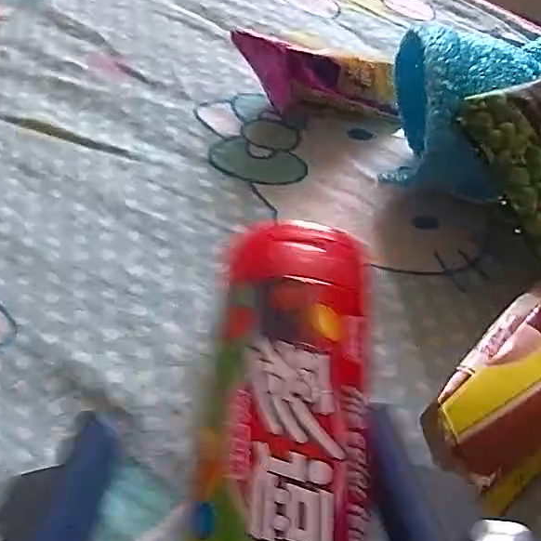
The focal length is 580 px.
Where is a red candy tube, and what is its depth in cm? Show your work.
Pixel: (276, 442)
Edges: (198, 431), (367, 450)
Apparent size = √((367 - 198)² + (450 - 431)²) = 170 px
Actual size ≈ 3.1 cm
Depth = focal length × actual size / apparent size = 580 × 3.1 / 170 = 10.6 cm
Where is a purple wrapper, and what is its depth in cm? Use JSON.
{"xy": [314, 70], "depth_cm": 17.4}
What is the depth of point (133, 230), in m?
0.157
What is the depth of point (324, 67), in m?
0.175
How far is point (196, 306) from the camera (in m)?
0.145
